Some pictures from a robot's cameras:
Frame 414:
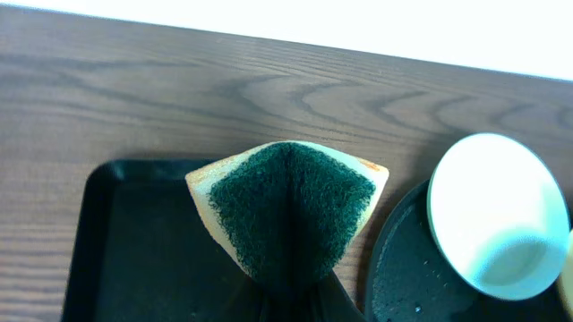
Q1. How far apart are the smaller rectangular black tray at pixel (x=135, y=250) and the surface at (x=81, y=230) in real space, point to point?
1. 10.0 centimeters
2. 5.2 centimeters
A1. 2.

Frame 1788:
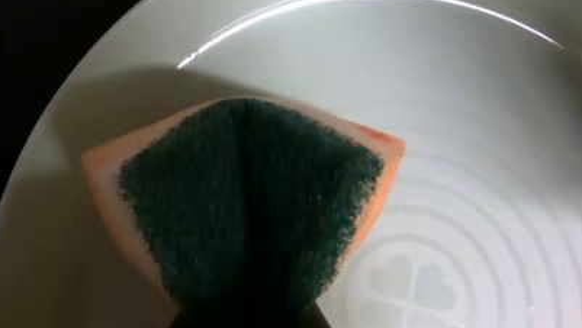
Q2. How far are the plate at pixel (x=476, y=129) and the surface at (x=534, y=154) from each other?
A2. 1.6 centimeters

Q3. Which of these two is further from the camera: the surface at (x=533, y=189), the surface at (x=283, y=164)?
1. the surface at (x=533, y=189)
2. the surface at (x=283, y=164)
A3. 1.

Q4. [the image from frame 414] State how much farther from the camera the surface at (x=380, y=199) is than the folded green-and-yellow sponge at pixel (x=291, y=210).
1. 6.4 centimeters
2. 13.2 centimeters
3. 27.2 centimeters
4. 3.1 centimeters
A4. 3.

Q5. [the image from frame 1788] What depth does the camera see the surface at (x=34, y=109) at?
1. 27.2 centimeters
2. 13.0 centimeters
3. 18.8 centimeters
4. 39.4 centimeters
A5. 2.

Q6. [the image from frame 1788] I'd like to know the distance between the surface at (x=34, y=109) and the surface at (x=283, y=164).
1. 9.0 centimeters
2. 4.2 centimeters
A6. 1.

